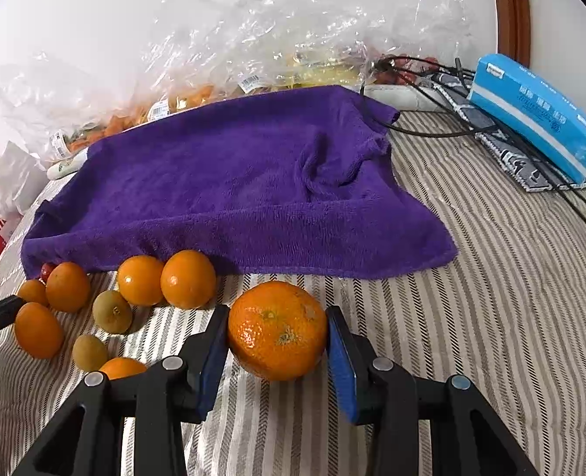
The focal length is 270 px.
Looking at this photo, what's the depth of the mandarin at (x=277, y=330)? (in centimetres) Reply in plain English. Estimated at 9.3cm.
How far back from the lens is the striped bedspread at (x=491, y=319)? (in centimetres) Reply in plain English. Its depth is about 11.2cm.
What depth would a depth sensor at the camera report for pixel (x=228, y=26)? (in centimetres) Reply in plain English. It's about 30.7cm away.
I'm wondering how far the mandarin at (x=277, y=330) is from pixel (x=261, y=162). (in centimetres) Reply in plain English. Close to 17.1cm.
